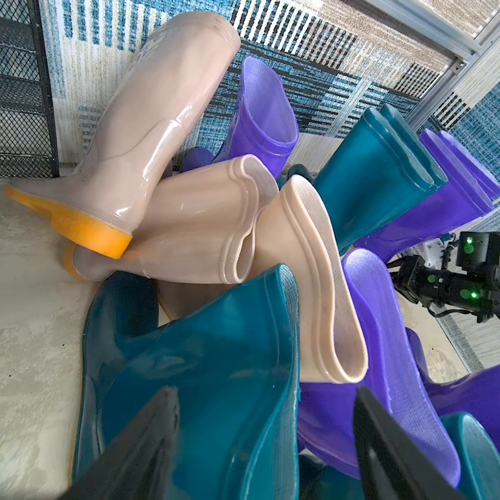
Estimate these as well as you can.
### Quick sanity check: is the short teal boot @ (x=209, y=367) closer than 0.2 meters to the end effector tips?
yes

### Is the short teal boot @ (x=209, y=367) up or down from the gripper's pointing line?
down

